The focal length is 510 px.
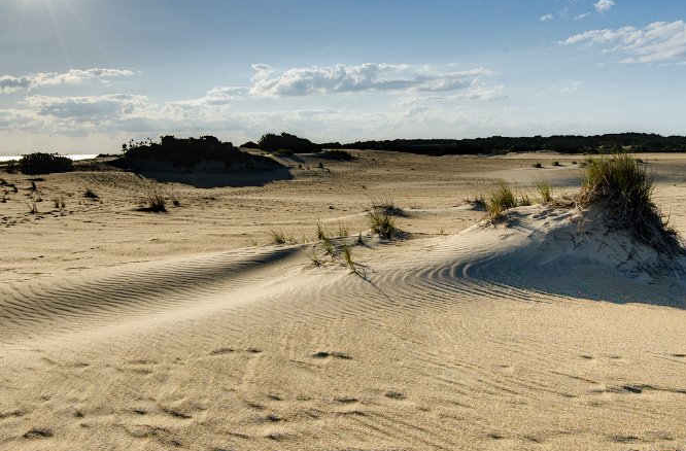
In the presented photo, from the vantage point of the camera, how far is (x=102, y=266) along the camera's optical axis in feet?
26.6

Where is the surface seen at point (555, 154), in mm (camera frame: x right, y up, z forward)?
(16119, 5434, 39950)

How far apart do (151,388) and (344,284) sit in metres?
2.94

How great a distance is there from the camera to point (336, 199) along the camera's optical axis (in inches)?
757

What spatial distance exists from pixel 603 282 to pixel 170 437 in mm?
5213

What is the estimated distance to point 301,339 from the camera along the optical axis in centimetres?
438

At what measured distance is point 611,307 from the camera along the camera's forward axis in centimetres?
545

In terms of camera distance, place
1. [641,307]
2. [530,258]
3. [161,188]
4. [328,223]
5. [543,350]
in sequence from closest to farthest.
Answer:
[543,350] < [641,307] < [530,258] < [328,223] < [161,188]

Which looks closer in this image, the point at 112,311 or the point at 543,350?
the point at 543,350

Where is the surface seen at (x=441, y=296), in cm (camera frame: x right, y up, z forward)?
(105, -76, 568)

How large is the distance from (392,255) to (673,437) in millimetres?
4704

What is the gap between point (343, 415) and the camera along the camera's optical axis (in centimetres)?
307

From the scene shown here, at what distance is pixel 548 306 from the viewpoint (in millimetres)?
5419

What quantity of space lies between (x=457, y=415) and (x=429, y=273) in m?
3.37

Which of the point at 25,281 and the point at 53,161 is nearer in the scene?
the point at 25,281

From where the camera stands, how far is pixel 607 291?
6000 mm

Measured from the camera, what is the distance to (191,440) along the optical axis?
2.83 metres

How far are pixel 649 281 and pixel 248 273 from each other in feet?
16.7

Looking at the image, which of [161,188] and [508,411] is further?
[161,188]

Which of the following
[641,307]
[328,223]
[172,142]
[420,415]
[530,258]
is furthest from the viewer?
[172,142]

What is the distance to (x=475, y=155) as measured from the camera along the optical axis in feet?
133

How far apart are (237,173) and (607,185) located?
20.5m

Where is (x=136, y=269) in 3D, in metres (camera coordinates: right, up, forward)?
(-3.04, -0.64, 7.41)
